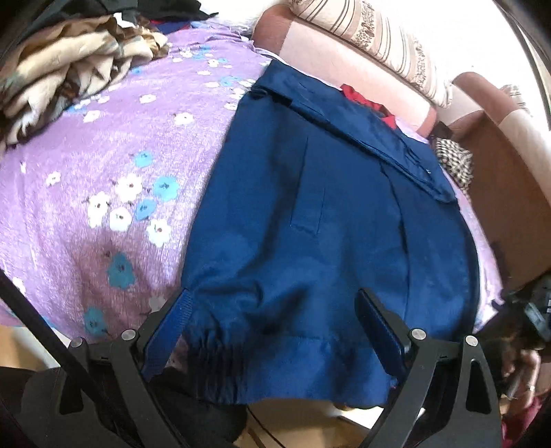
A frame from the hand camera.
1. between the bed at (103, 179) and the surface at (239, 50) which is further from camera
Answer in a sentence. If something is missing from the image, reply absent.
Given the bed at (103, 179) and the surface at (239, 50), the farther one from the lens is the surface at (239, 50).
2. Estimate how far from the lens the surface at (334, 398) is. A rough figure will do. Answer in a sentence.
Measured from the camera, the surface at (334, 398) is 4 inches away.
